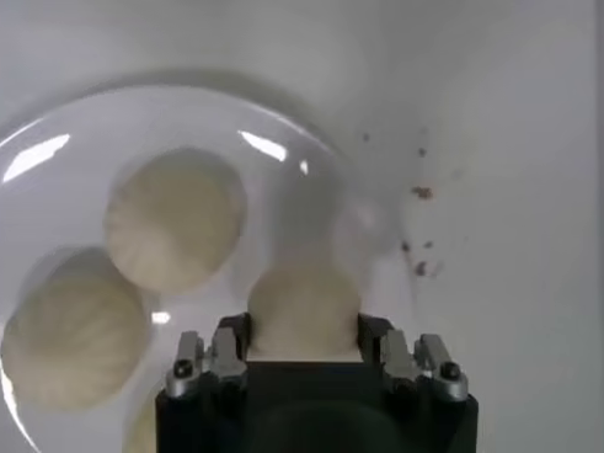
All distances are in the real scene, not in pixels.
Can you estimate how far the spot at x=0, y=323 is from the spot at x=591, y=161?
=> 0.476 m
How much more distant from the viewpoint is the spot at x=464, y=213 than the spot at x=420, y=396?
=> 0.185 m
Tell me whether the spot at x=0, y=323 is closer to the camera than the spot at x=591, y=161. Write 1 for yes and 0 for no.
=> 1
